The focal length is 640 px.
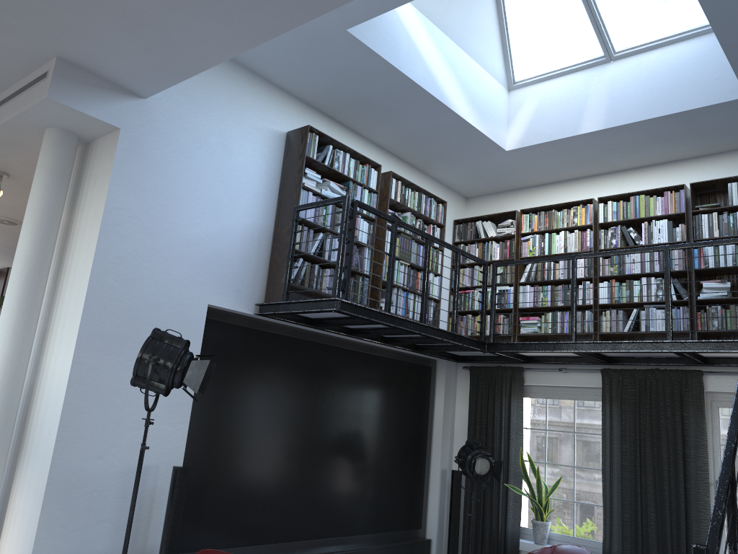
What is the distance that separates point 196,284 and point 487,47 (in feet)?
12.2

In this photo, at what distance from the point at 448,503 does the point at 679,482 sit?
8.35 feet

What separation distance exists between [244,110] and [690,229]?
14.3 feet

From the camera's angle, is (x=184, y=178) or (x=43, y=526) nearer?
(x=43, y=526)

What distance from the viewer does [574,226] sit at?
6.86m

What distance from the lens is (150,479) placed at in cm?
453

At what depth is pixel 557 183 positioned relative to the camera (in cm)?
743

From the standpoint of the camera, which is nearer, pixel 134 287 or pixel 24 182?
pixel 134 287

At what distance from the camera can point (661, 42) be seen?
587cm

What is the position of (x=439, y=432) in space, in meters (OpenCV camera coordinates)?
(0.80, 2.07, 7.31)

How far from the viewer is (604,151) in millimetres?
6547

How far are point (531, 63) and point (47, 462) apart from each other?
5582 mm

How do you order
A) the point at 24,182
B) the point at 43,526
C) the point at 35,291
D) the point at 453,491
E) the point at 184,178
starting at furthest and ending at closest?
the point at 453,491 > the point at 24,182 > the point at 184,178 > the point at 35,291 > the point at 43,526

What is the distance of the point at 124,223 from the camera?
4574 millimetres

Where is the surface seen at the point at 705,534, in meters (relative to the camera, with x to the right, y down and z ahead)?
(2.91, 2.45, 5.53)

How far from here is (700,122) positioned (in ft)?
19.0

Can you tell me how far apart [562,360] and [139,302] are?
4380 mm

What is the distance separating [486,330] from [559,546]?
7.50 feet

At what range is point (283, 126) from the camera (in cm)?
587

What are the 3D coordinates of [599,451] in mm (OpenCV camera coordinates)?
(2343, 2031, 6497)

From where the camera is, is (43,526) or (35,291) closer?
(43,526)

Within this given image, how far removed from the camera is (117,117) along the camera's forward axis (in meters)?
4.62

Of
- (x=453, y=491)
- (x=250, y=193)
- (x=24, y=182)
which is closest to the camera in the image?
(x=250, y=193)
